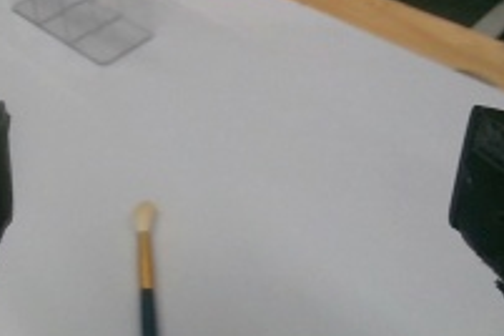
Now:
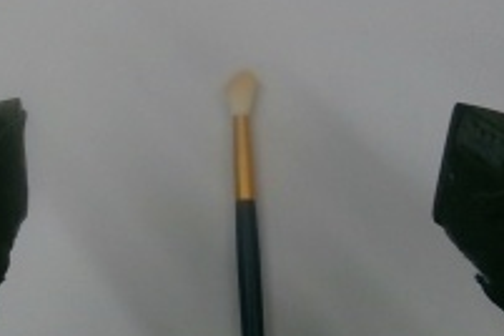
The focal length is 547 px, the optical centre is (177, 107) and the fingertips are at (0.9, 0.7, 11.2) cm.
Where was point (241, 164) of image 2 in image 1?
[144, 265]
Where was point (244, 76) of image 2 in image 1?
[146, 205]
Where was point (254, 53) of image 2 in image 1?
[154, 188]
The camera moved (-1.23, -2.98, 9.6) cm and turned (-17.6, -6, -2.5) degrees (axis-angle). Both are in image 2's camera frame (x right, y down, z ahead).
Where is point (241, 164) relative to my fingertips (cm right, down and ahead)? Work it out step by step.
In image 1: (144, 265)
Lens distortion: small
With the camera's turn undone = (144, 265) rotated by (17.6, 6, 2.5) degrees = (199, 92)
Shift in y = 92 − 164 = -72 px
Pixels from centre = 92 − 107 = -15 px
Depth = (focal length × move down − pixels from centre × move ahead) / shift = (547 × (-2.98) − (-15) × 9.6) / (-72) = (-1630.06 − (-144)) / (-72) = -1486.06 / (-72) = 20.6 cm
Right of the camera = (x − centre x) × depth / focal length = (241 − 177) × 20.6 / 547 = 2.4 cm
Down from the camera = (y − centre y) × depth / focal length = (164 − 107) × 20.6 / 547 = 2.1 cm
From the fingertips = (right, down, depth) − fingertips = (2.4, 2.1, 20.6) − (0.9, 0.7, 11.2) = (1.5, 1.4, 9.4) cm
Between the fingers? no
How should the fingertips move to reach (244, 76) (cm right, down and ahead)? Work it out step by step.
In image 1: (146, 205)
Lens distortion: small
With the camera's turn undone = (146, 205) rotated by (17.6, 6, 2.5) degrees = (203, 35)
Shift in x = 203 − 244 = -41 px
Pixels from centre = 203 − 177 = 26 px
Depth = (focal length × move right − pixels from centre × move ahead) / shift = (547 × (-1.23) − 26 × 9.6) / (-41) = (-672.81 − 249.6) / (-41) = -922.41 / (-41) = 22.5 cm
Right of the camera = (x − centre x) × depth / focal length = (244 − 177) × 22.5 / 547 = 2.8 cm
Down from the camera = (y − centre y) × depth / focal length = (76 − 107) × 22.5 / 547 = -1.3 cm
From the fingertips = (right, down, depth) − fingertips = (2.8, -1.3, 22.5) − (0.9, 0.7, 11.2) = (1.9, -2.0, 11.3) cm
Between the fingers? no
